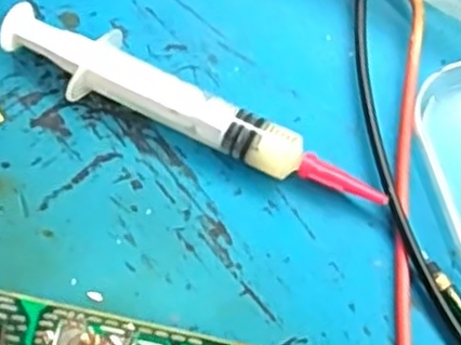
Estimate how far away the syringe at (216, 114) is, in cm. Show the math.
Edge pixels: (5, 51), (386, 197)
Actual size ≈ 11.6 cm
Size in pixels = sqrt((386 - 5)^2 + (197 - 51)^2) = 408 px
Focal length ≈ 760 px
Distance = focal length * actual size / size in pixels = 760 * 11.6 / 408 = 21.6 cm
